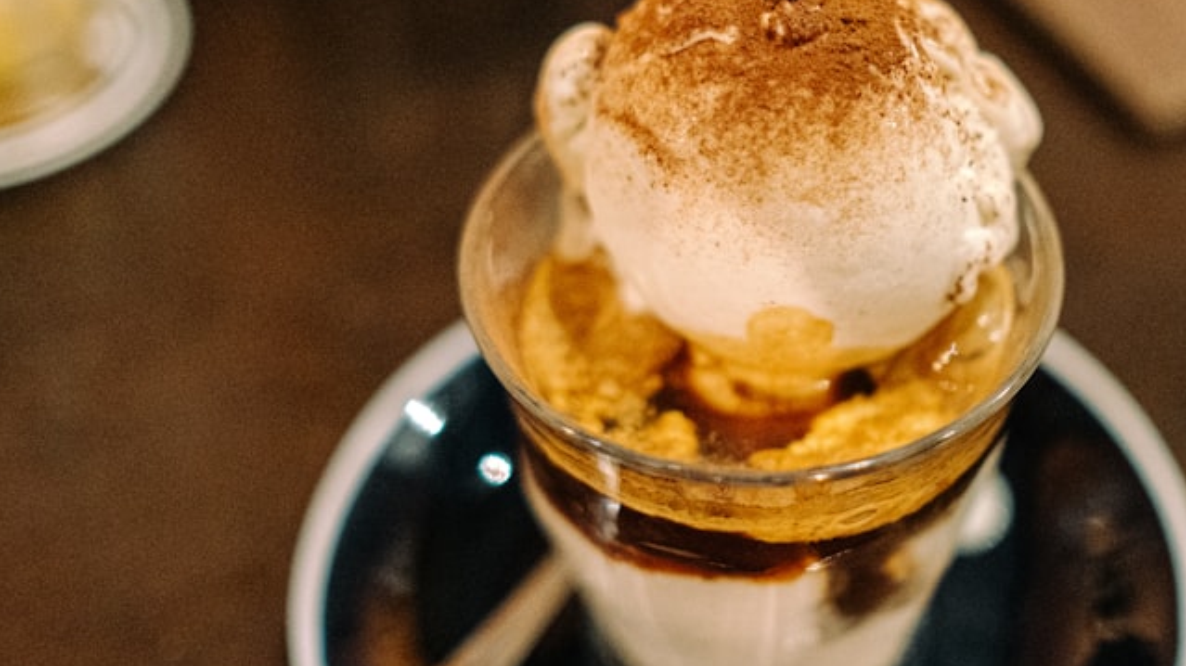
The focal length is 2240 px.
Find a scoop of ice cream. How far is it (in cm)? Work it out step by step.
Location: (787, 154)
Opposite edges: (539, 95), (1014, 210)
Apparent size = sqrt((1014 - 539)^2 + (210 - 95)^2) = 489 px
Real size ≈ 6.4 cm
Distance = focal length * real size / apparent size = 2240 * 6.4 / 489 = 29.3 cm
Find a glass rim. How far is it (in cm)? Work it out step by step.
Location: (735, 475)
Opposite edges: (474, 336), (1042, 353)
Apparent size = sqrt((1042 - 474)^2 + (353 - 336)^2) = 568 px
Real size ≈ 7.5 cm
Distance = focal length * real size / apparent size = 2240 * 7.5 / 568 = 29.6 cm
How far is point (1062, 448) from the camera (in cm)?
34.5
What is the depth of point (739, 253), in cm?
29.0
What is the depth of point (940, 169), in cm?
29.5
